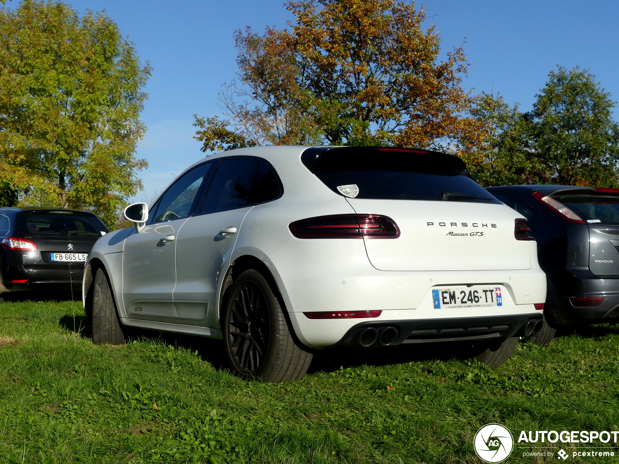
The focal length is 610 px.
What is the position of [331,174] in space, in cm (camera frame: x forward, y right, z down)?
(404, 15, -38)

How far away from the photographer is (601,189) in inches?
235

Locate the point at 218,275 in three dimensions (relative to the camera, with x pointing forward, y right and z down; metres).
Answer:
(4.48, -0.67, 0.32)

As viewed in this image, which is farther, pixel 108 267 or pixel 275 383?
pixel 108 267

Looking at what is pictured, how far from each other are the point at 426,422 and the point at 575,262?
2909 mm

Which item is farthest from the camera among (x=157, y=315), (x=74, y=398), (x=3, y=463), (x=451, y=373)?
(x=157, y=315)

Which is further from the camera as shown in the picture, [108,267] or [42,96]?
[42,96]

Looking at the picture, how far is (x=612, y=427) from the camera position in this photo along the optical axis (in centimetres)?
309

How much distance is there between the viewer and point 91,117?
24455 millimetres

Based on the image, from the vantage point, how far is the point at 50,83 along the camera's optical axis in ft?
76.8

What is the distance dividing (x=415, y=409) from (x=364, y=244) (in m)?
1.00

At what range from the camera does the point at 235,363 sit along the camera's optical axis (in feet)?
14.1

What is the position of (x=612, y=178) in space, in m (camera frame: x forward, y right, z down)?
(36.58, 18.27, -3.22)

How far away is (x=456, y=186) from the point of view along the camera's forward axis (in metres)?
4.32

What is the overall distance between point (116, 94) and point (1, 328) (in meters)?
21.1

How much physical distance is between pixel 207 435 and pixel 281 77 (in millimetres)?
21298

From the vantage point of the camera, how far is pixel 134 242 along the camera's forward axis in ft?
19.0

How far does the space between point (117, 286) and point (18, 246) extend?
16.1ft

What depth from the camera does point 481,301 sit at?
12.8 feet

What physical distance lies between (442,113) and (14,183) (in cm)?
1726

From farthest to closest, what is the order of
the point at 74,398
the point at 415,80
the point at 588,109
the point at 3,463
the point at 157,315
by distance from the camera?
the point at 588,109
the point at 415,80
the point at 157,315
the point at 74,398
the point at 3,463

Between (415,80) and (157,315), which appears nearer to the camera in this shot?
(157,315)

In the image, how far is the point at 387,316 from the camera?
142 inches
